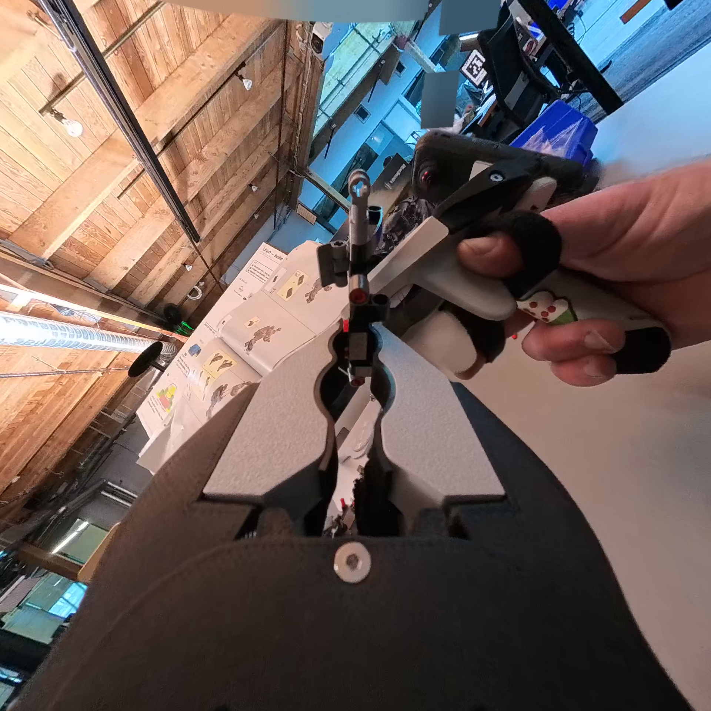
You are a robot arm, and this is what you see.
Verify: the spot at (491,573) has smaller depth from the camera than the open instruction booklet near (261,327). Yes.
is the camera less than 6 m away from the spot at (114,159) Yes.
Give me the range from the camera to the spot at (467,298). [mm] 137 mm.
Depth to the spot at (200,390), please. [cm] 48.6 cm.
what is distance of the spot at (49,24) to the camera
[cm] 180.0 cm.
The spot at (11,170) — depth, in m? 2.380 m.
